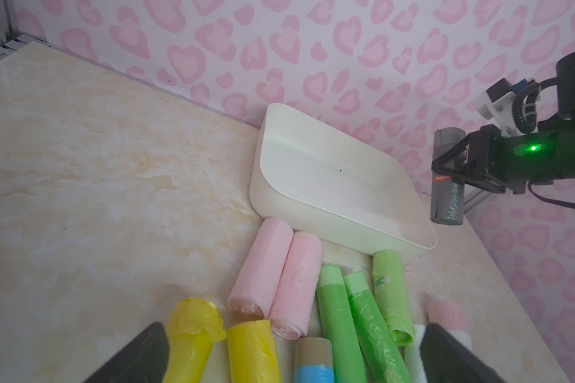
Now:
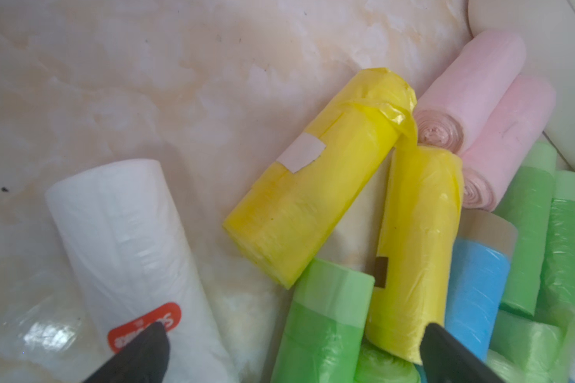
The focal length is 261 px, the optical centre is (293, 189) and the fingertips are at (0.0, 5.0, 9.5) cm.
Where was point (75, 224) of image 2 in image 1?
out of view
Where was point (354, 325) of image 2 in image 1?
out of view
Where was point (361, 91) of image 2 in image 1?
[175, 322]
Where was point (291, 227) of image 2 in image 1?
out of view
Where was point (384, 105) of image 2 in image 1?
[189, 327]
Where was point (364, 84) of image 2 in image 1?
[177, 316]
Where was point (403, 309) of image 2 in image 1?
out of view
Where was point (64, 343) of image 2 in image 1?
out of view
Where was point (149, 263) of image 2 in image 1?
out of view
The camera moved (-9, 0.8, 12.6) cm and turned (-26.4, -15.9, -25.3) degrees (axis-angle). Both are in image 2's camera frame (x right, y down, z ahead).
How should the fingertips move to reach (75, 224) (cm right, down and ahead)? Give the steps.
In image 1: out of view, so can't triangulate
Depth by eye ≈ 9.7 cm
Right of the camera = (x - centre x) · depth / focal length = (75 - 293) · 9.7 / 261 = -8.1 cm
Down from the camera = (y - centre y) · depth / focal length = (224 - 189) · 9.7 / 261 = 1.3 cm
From the fingertips = (right, down, depth) - fingertips = (-8.1, 1.3, 9.7) - (0.0, 5.0, 9.5) = (-8.1, -3.7, 0.2) cm
Would closing now pinch that exact spot? no
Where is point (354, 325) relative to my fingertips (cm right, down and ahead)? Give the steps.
In image 1: out of view, so can't triangulate
Depth by eye ≈ 13.8 cm
Right of the camera ≈ 3.2 cm
Down from the camera ≈ 6.7 cm
From the fingertips = (right, down, depth) - fingertips = (3.2, 6.7, 13.8) - (0.0, 5.0, 9.5) = (3.2, 1.7, 4.3) cm
Would closing now pinch that exact spot? no
